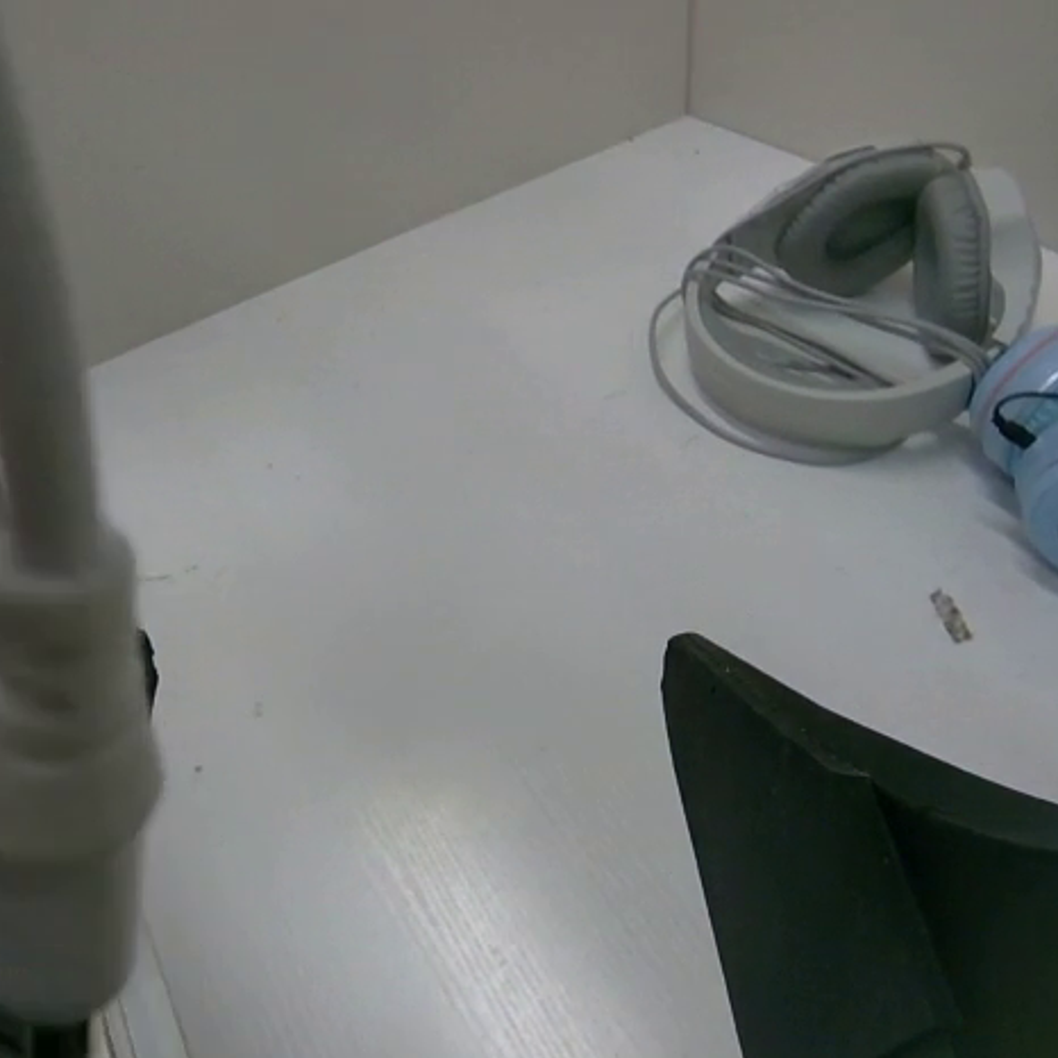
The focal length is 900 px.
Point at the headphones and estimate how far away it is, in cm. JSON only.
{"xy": [913, 210], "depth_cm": 55.1}
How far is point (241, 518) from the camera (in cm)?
54.9
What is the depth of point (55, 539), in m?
0.08
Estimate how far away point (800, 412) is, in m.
0.49
